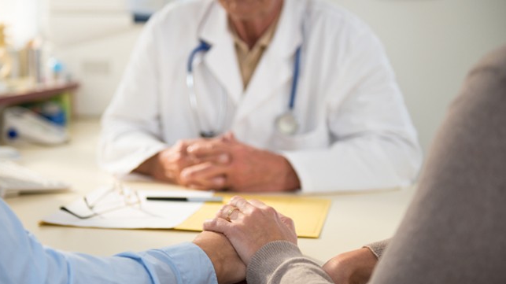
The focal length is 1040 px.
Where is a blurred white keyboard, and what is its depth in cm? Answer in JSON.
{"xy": [16, 178], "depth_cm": 200.1}
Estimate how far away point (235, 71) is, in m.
2.27
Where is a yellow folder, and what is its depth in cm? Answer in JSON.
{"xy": [283, 204], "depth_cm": 192.5}
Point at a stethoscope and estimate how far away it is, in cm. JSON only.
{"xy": [280, 121], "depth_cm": 223.2}
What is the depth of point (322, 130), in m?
2.22
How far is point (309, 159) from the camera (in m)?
2.06
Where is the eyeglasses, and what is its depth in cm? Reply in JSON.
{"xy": [105, 201], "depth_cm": 190.7}
